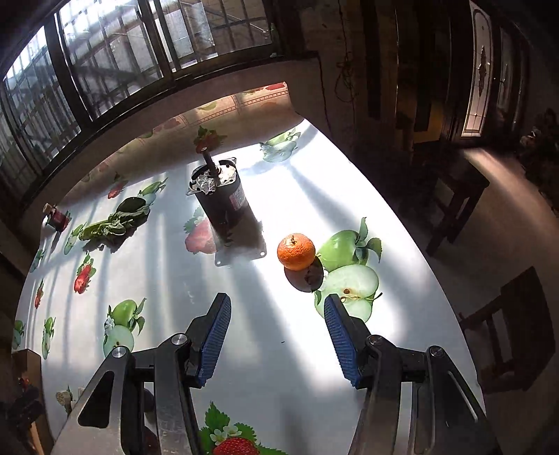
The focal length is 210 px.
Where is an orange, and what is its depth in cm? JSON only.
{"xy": [296, 250], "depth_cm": 18.8}
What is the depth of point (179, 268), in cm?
23.4
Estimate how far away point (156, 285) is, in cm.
22.5
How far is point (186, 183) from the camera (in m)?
0.340
